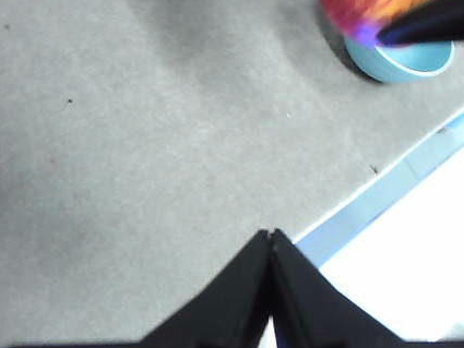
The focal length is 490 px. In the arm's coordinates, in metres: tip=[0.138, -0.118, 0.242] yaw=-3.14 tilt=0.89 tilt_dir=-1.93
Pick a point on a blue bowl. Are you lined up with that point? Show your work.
Blue bowl: pixel (415, 62)
Going straight down, the gripper lands at: (122, 344)
Offset right in the picture ≈ 0.252 m
Offset up in the picture ≈ 0.271 m
Picture right, in the arm's axes = (cos(yaw), sin(yaw)) = (cos(-3.14), sin(-3.14)) = (-1.000, -0.002)
Picture up, in the arm's axes = (-sin(yaw), cos(yaw)) = (0.002, -1.000)
Move = offset right × picture right + offset up × picture up = 0.252 × (-1.000, -0.002) + 0.271 × (0.002, -1.000) = (-0.251, -0.272) m
Target = tip + move = (0.138, -0.118) + (-0.251, -0.272) = (-0.113, -0.390) m
Length of the move = √((-0.251)² + (-0.272)²) = 0.370 m
Lined up (within 0.02 m)? 0.370 ≥ 0.02, so no
